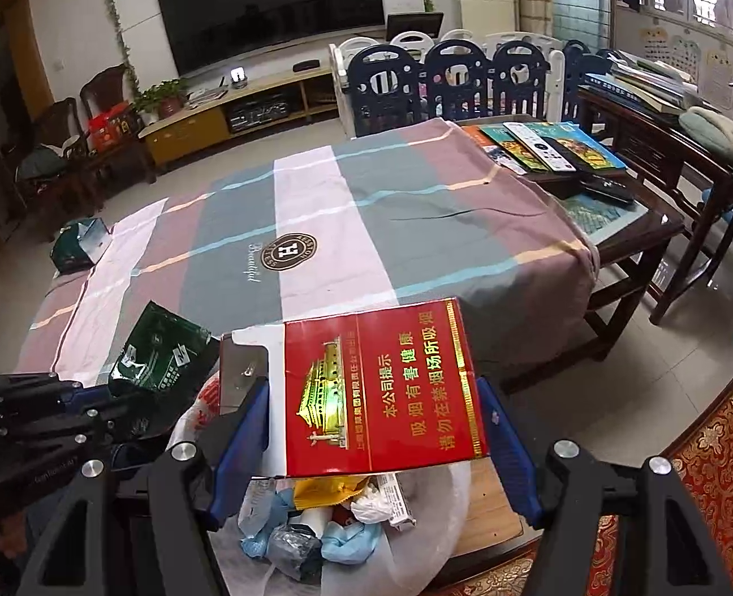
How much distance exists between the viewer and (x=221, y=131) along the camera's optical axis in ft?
6.970

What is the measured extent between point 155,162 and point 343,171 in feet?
7.409

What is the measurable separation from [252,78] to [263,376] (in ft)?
9.600

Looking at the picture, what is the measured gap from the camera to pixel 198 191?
27.34 inches

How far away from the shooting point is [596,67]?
141.3 cm

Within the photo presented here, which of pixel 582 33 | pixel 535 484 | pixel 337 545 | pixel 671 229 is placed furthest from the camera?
pixel 582 33

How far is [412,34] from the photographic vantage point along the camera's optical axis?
1.888 meters

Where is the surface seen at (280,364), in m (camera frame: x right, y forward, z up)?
(-0.030, 0.116, -0.023)

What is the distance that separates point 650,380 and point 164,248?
3.837 ft

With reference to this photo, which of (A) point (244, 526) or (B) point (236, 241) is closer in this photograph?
(A) point (244, 526)

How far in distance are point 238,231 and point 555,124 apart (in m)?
0.716

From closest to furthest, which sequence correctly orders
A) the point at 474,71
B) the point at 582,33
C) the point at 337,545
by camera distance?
the point at 337,545 → the point at 474,71 → the point at 582,33

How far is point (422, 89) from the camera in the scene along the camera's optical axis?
4.906 feet

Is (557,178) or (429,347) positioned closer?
(429,347)

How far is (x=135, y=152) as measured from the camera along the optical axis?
197.4 centimetres

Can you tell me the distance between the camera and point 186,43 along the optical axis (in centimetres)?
186.7

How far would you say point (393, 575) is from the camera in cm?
21.1

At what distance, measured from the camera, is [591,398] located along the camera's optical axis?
0.694m

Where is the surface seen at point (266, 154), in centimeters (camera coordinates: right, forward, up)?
(-65.2, 204.2, 91.5)

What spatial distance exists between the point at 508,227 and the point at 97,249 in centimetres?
79.0

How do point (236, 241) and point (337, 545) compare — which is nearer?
point (337, 545)

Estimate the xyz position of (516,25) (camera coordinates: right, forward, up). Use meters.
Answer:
(1.155, 1.907, 2.127)

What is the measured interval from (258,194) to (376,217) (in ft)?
0.848
